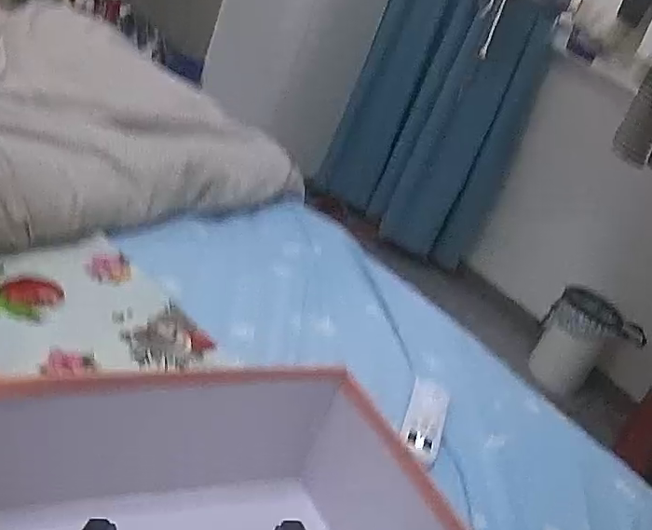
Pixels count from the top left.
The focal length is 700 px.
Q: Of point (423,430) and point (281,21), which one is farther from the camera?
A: Point (281,21).
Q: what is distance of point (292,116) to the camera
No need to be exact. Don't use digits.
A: Eight feet.
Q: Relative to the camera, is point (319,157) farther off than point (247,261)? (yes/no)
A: Yes.
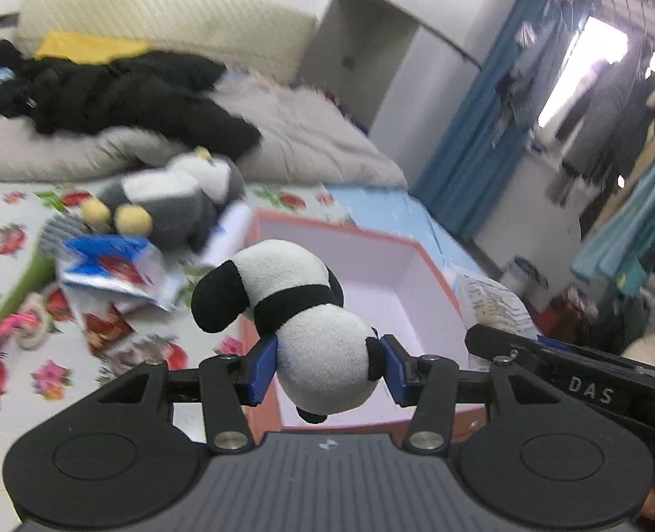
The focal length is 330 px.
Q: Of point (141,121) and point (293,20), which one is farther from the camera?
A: Point (293,20).
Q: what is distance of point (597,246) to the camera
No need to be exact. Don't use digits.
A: Three feet.
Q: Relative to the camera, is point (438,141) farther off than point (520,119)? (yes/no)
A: Yes.
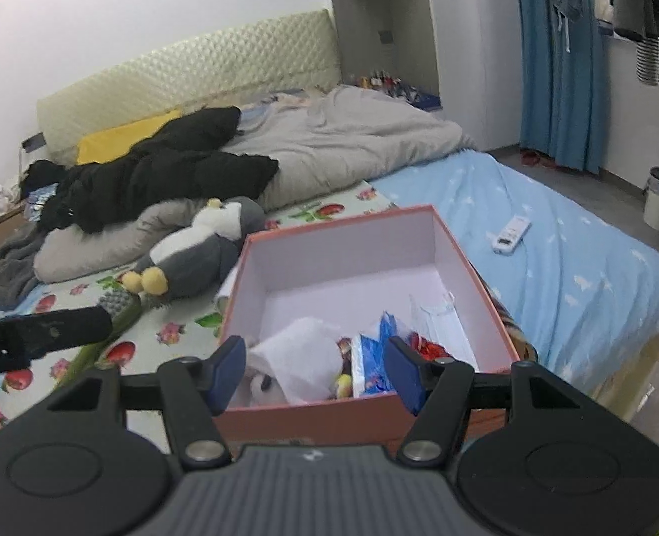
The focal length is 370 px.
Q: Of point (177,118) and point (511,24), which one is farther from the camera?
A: Point (511,24).
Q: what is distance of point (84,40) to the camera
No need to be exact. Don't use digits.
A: Five feet.
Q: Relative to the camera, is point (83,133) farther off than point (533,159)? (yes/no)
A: No.
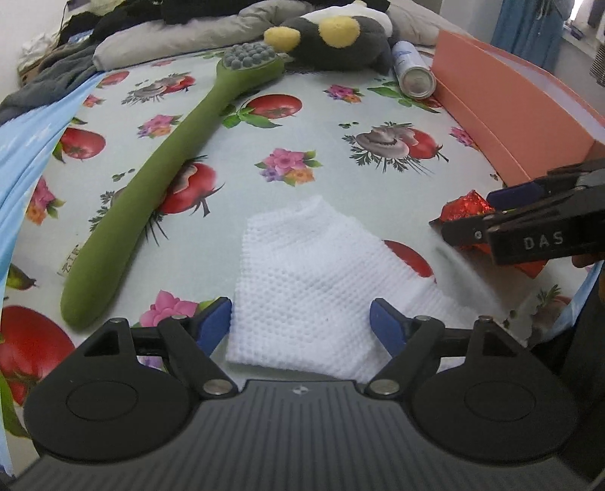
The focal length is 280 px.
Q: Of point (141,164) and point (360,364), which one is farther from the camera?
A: Point (141,164).
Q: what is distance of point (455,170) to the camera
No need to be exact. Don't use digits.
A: One foot.
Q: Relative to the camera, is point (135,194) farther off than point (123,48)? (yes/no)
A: No.
